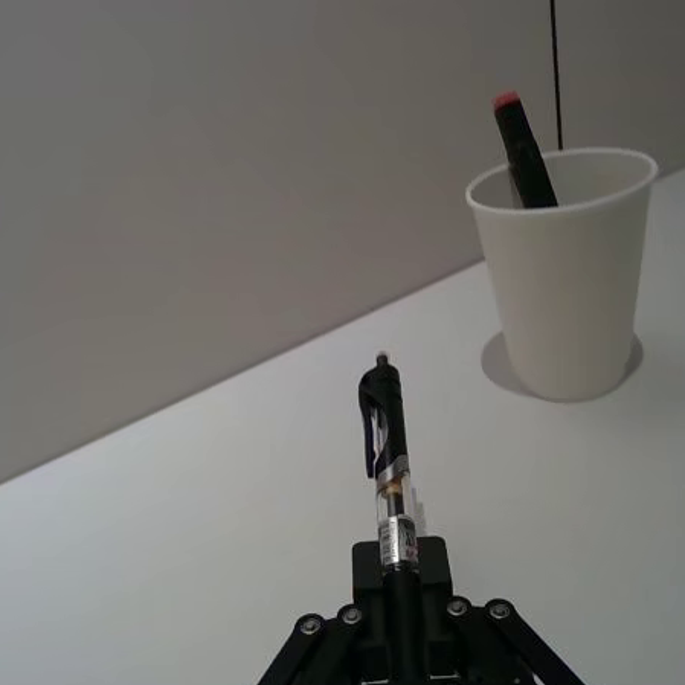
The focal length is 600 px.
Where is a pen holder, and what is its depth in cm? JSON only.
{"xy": [565, 263], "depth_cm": 26.6}
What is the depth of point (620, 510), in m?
0.253
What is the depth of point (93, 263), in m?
0.342
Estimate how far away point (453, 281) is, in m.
0.469
